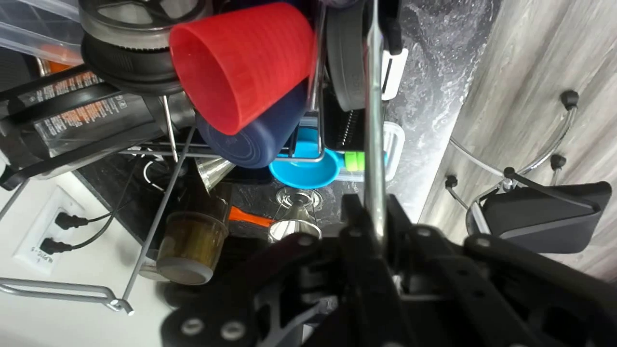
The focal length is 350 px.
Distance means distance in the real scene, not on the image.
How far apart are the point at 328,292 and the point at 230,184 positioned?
594 millimetres

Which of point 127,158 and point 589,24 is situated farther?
point 589,24

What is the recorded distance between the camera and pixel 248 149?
335mm

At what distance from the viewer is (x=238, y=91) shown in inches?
8.48

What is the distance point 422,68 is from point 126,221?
2.116 ft

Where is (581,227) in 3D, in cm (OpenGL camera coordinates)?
(97.6, -18.7, -127.0)

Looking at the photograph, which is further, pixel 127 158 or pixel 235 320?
pixel 127 158

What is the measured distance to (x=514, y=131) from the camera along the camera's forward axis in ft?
5.732

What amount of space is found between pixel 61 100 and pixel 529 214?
1454 mm

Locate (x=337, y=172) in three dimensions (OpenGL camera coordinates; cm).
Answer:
(4.9, 0.5, -60.8)

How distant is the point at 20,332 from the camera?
0.556 metres

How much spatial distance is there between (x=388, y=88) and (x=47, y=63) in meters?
0.397

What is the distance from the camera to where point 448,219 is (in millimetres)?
2400

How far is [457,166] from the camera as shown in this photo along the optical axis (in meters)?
1.992

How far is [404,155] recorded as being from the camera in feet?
2.013

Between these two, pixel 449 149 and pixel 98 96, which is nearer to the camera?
pixel 98 96

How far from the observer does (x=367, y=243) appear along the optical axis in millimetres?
119
